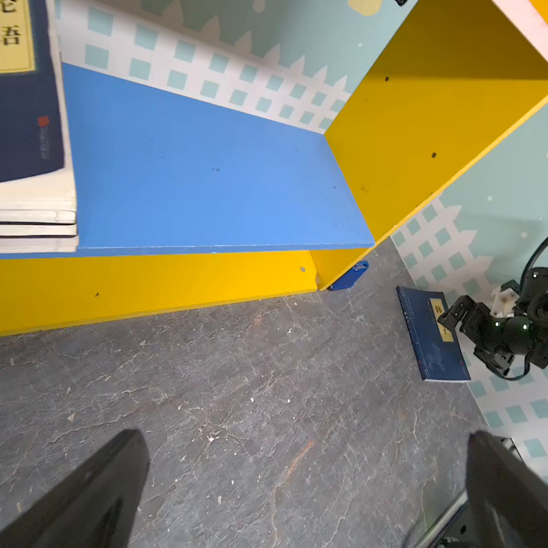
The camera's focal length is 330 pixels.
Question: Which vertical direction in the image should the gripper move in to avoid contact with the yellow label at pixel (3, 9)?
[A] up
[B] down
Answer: B

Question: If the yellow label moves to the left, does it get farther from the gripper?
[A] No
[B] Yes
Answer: B

